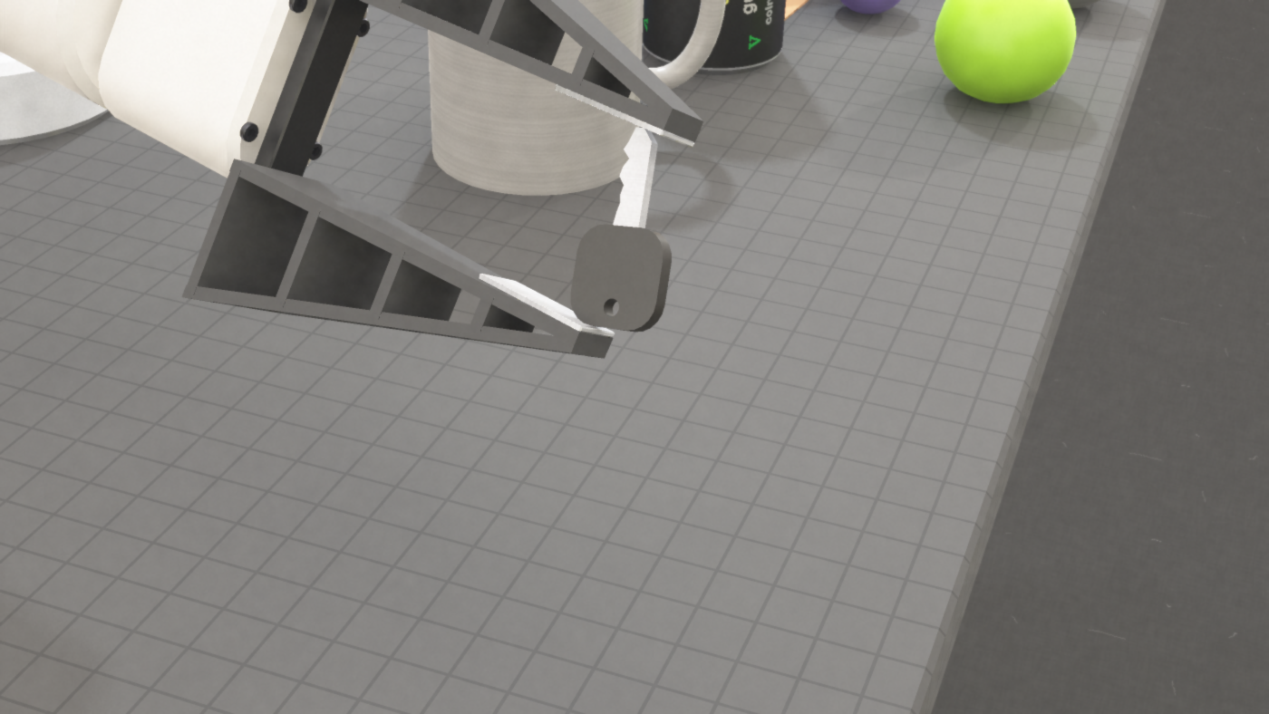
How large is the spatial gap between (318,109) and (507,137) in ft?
0.76

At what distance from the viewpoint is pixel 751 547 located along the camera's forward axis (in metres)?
0.48

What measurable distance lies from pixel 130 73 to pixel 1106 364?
198.8cm

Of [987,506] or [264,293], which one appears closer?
[264,293]

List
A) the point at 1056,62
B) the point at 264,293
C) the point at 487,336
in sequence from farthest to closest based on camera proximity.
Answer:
1. the point at 1056,62
2. the point at 264,293
3. the point at 487,336

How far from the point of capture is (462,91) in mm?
653

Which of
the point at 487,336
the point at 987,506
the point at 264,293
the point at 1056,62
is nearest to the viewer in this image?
the point at 487,336

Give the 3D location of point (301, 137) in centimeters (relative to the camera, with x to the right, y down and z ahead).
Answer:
(-8.4, -5.5, 42.6)

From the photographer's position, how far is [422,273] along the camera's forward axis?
0.40 meters

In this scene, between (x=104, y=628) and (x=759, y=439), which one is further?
(x=759, y=439)

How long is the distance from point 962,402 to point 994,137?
214mm

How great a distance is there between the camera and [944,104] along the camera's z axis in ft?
2.47

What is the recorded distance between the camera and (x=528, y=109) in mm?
647

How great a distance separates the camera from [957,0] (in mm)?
736

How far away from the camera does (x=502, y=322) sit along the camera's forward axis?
1.256 feet

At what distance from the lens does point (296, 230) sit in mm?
433

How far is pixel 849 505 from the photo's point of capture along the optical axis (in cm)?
50.0

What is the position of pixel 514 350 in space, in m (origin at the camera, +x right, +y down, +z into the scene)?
(-0.040, -0.002, 0.568)

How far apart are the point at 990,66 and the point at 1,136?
413mm

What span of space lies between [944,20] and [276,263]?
0.40m

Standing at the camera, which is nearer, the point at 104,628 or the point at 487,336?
the point at 487,336

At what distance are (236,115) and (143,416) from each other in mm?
147

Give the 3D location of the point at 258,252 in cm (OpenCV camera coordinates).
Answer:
(-9.5, -2.6, 42.6)
